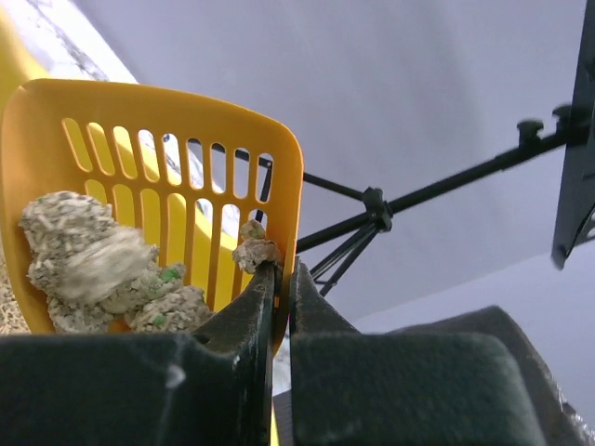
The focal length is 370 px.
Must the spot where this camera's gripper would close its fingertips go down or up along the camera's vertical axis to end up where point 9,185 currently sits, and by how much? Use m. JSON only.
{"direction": "up", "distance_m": 0.032}

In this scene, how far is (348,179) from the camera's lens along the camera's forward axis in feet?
2.20

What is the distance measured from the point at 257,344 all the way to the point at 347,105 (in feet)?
1.80

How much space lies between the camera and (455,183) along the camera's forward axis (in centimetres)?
45.5

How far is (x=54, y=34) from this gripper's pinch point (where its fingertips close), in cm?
41.3

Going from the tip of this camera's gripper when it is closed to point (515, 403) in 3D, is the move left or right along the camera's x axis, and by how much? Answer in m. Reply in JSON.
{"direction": "right", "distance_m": 0.025}

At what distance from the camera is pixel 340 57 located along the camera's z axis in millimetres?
527

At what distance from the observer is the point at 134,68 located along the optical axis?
50.8 cm

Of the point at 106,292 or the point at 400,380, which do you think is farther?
the point at 106,292

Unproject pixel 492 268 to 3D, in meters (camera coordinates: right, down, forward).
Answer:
(0.455, 0.104, 0.858)

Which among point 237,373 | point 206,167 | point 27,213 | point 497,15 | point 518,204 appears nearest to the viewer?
point 237,373

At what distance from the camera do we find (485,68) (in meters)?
0.55

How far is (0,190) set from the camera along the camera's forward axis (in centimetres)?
11.4

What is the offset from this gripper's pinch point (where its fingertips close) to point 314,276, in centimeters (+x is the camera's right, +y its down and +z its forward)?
(2.2, 3.8, 26.0)

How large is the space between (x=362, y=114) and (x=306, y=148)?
107 mm

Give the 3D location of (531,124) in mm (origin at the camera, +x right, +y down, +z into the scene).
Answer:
(256, -111, 400)

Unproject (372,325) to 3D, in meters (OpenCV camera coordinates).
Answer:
(0.183, 0.256, 0.925)

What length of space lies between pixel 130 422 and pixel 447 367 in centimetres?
2.8

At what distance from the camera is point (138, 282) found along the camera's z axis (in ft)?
0.45

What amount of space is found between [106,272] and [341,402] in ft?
0.39

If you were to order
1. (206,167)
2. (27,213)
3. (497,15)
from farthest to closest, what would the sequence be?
(497,15) > (206,167) > (27,213)

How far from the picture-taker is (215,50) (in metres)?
0.51

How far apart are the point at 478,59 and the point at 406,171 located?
8.11 inches

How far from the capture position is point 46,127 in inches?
4.93

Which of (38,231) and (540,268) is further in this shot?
(540,268)

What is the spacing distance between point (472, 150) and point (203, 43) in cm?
47.2

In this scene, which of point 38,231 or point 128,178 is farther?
point 128,178
